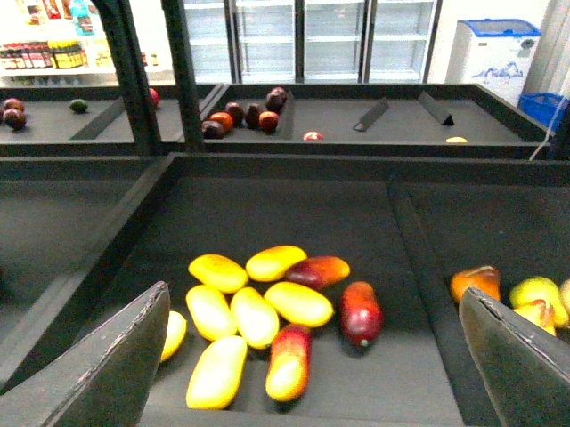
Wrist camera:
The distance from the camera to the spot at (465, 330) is 99 mm.
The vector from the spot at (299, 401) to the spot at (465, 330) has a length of 437 mm.
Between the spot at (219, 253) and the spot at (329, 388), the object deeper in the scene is the spot at (219, 253).
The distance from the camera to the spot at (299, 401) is 477 mm.
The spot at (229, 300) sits 641 mm from the camera.
